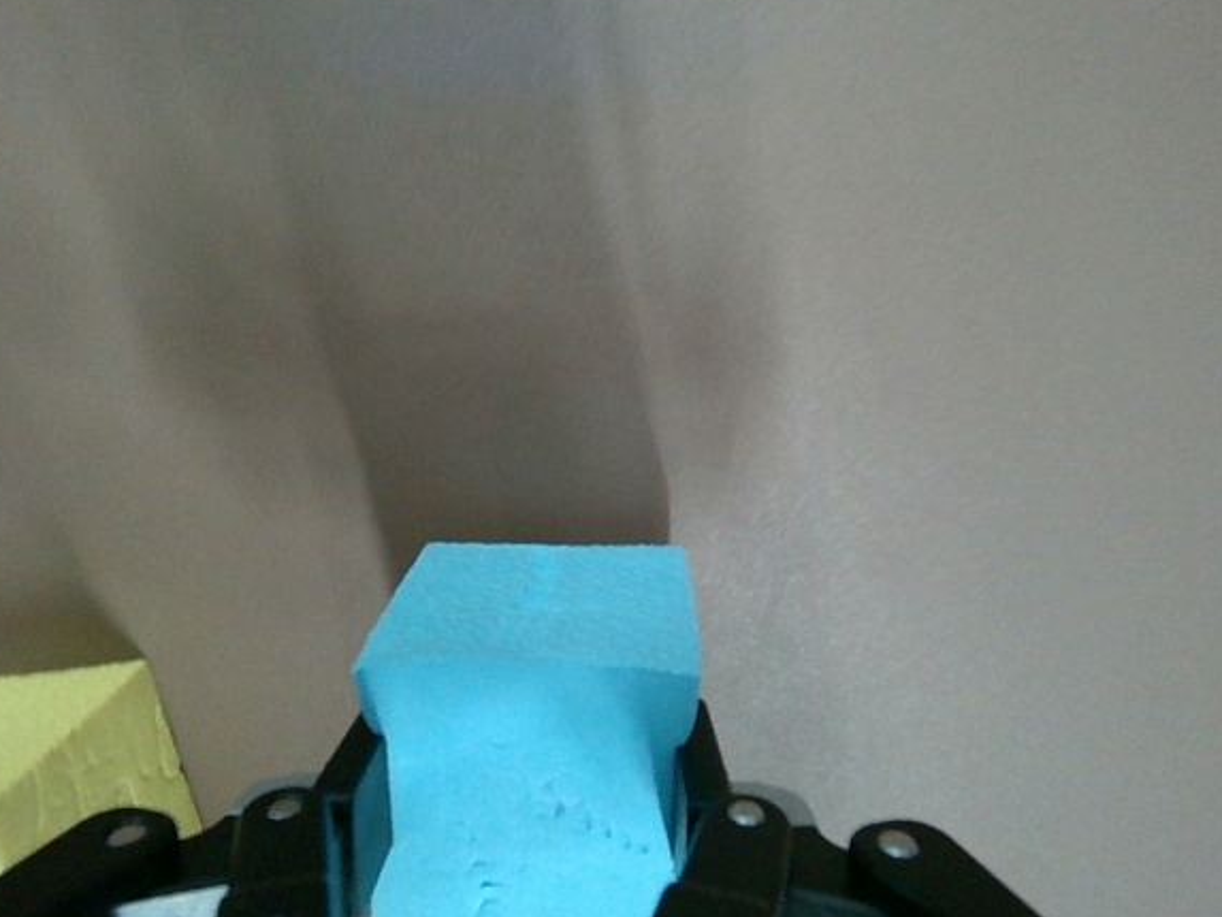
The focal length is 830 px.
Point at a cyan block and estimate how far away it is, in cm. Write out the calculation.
Position in the image: (527, 674)
Endpoints: (389, 750), (674, 750)
Span in pixels = 674 - 389 = 285 px
Physical span ≈ 4.7 cm
Distance = focal length * physical span / span in pixels = 830 * 4.7 / 285 = 13.7 cm
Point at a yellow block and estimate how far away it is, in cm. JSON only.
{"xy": [7, 755], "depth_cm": 18.4}
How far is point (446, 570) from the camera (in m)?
0.169
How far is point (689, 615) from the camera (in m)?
0.151
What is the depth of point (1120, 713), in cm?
20.7
